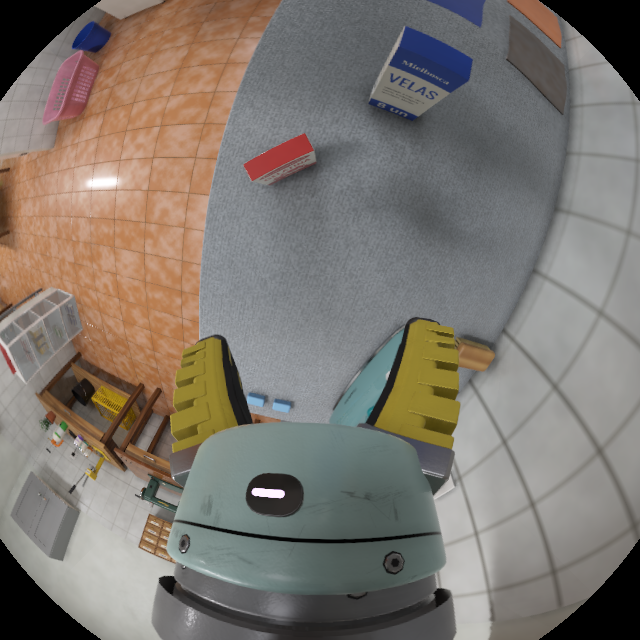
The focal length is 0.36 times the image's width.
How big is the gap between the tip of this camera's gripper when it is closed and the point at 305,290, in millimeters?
266

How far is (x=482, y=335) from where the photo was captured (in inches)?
16.22

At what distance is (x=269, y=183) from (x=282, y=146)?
8.4cm

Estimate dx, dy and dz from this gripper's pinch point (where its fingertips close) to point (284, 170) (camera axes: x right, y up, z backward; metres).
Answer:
(-0.040, 0.196, -0.119)

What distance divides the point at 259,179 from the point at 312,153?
0.213 ft

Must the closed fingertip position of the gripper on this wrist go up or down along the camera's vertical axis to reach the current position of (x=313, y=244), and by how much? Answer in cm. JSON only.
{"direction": "up", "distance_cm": 13.2}

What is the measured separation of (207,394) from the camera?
2.99 inches

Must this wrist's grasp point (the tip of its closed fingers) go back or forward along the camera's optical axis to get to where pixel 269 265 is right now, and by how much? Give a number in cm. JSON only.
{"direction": "forward", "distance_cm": 23.6}

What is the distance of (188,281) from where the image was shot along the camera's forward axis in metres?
1.27

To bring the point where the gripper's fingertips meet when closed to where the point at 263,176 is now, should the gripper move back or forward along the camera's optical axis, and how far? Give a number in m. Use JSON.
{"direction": "forward", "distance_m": 0.100}

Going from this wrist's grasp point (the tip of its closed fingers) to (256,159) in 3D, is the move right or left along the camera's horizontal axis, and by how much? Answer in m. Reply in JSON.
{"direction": "left", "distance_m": 0.065}

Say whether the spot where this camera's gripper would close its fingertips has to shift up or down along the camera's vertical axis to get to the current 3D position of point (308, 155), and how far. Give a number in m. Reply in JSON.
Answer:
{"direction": "up", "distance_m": 0.198}

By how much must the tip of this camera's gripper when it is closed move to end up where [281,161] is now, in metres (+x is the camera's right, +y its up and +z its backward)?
(-0.038, 0.186, -0.087)

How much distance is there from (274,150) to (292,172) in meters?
0.08

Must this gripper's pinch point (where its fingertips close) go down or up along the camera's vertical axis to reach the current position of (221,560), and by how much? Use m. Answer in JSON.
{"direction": "down", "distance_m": 0.016}

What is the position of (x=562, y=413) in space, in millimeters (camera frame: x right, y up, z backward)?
(398, -154, -210)

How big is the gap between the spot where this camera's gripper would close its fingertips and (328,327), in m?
0.29

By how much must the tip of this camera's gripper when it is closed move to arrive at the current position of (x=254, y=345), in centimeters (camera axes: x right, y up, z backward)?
(-12.2, -2.9, -31.2)

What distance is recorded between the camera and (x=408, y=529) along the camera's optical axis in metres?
0.03

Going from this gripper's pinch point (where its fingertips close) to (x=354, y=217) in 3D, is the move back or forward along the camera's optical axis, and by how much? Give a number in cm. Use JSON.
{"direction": "forward", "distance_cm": 19.8}
